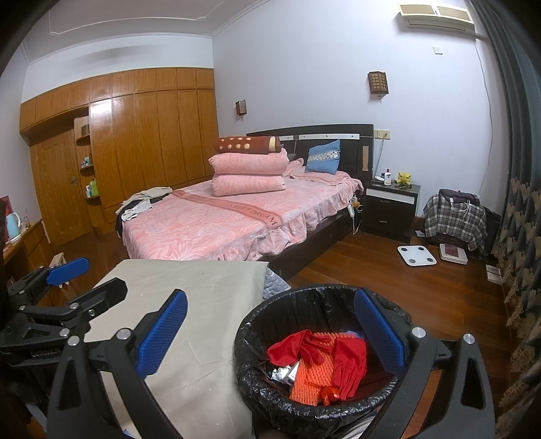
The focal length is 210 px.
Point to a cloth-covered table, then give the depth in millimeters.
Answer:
(202,304), 476 millimeters

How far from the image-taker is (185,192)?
199.4 cm

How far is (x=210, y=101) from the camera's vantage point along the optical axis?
320.1cm

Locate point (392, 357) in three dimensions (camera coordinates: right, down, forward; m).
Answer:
(0.055, 0.057, 0.069)

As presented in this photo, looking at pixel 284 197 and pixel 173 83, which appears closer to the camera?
pixel 284 197

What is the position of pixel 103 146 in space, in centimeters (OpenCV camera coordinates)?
(-246.9, -124.3, 212.8)

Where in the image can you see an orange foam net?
(311, 375)

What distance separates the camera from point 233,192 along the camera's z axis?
5.257 feet

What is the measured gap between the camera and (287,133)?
247.8 cm

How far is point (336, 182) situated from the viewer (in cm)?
177.0

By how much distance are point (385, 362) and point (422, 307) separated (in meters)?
1.239

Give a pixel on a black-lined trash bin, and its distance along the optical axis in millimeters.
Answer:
[256,324], 399 millimeters

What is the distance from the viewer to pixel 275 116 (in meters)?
2.558

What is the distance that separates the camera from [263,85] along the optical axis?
2478 millimetres

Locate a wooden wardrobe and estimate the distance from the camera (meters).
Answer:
[135,142], 2.496 meters

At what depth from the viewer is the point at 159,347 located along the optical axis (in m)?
0.079

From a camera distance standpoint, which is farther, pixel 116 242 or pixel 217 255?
pixel 116 242

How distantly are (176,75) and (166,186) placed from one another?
201.3 centimetres

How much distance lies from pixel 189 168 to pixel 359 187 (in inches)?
111.08

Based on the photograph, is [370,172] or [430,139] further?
[370,172]

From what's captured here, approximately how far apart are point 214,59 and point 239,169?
325.1 centimetres
